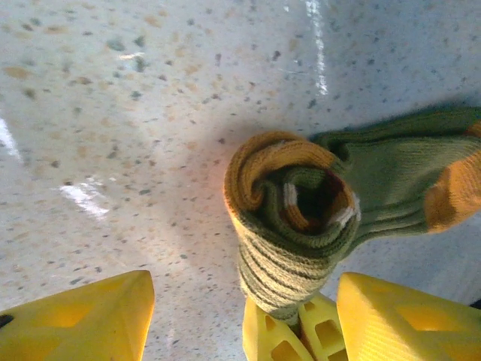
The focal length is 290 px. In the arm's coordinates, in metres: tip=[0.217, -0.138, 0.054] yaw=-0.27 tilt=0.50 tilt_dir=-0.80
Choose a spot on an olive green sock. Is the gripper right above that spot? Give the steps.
Olive green sock: at (301, 226)
Going straight down, the gripper lands at: (199, 197)
Gap right in the picture ≈ 0.027 m
Gap up in the picture ≈ 0.007 m (measured in the arm's xy plane; from this camera angle, the point appears below the landing spot)
Picture right, in the arm's axes = (cos(yaw), sin(yaw)) = (cos(-0.27), sin(-0.27)) = (0.964, -0.267)
Picture up, in the arm's axes = (-sin(yaw), cos(yaw)) = (0.267, 0.964)
Move = gap right * picture right + gap up * picture up = 0.027 * (0.964, -0.267) + 0.007 * (0.267, 0.964) = (0.028, 0.000) m
Target = tip + move = (0.217, -0.138) + (0.028, 0.000) = (0.245, -0.138) m
Length of the move = sqrt(0.028^2 + 0.000^2) = 0.028 m
Lined up (within 0.02 m)? 0.028 >= 0.02, so no
